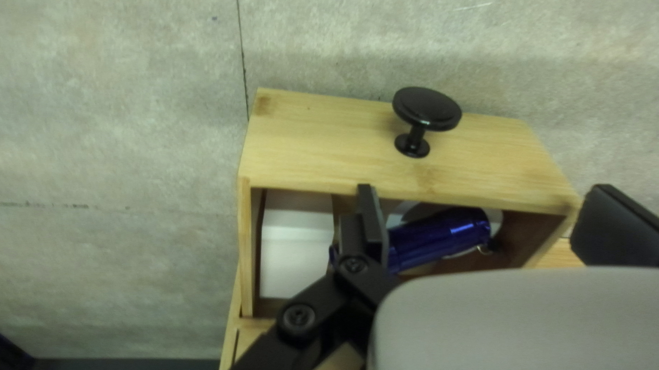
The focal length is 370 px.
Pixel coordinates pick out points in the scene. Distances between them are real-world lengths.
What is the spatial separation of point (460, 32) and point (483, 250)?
0.412ft

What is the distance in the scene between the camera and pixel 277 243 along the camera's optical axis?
20.7 centimetres

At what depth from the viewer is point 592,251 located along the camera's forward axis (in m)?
0.14

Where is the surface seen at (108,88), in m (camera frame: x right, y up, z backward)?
(-0.121, 0.053, -0.200)

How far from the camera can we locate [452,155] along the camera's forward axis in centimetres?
17.6

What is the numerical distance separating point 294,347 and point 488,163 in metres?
0.13

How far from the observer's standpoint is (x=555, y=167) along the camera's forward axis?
18.2cm

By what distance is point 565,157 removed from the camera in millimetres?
243

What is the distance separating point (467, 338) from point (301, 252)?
0.495 ft

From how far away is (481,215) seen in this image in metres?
0.20

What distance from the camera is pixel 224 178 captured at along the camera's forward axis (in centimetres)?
24.9

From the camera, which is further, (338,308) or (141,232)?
(141,232)

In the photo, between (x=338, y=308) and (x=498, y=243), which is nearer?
(x=338, y=308)

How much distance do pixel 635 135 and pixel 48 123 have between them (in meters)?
0.36

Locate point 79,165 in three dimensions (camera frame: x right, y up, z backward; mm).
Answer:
(-164, 13, -240)

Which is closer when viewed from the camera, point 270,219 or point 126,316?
point 270,219

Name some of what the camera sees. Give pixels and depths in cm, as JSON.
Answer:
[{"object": "glossy blue cylinder", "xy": [439, 238], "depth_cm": 19.7}, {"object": "open pale-wood drawer", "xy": [323, 144], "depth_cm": 16.7}]

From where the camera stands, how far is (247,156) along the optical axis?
154 millimetres
